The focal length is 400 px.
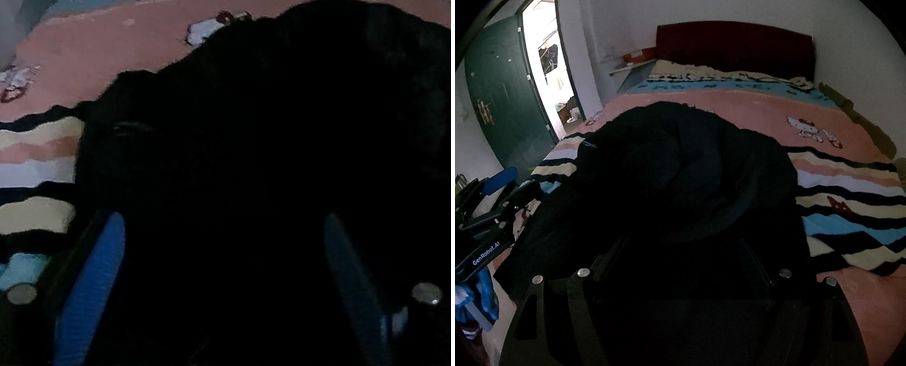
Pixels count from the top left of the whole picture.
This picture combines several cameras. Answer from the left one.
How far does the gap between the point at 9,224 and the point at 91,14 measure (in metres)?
0.752

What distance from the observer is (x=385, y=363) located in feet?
0.237

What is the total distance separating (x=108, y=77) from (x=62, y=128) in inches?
5.90

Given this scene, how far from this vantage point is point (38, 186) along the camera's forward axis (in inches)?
17.41

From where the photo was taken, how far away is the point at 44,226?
0.384 metres

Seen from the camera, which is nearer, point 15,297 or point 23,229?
point 15,297

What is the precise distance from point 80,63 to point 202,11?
28.4cm

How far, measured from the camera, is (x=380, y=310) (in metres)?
0.078

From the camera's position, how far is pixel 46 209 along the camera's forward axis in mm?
400

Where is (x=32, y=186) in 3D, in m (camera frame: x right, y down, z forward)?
(-0.231, 0.011, 0.446)

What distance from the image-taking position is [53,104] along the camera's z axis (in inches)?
23.34

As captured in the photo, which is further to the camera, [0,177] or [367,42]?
[0,177]

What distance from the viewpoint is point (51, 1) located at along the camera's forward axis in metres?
1.365

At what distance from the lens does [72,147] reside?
19.28 inches

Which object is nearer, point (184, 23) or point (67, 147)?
point (67, 147)

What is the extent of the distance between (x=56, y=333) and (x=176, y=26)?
770mm

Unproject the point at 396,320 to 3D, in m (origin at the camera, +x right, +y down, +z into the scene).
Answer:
(0.035, 0.030, 0.074)
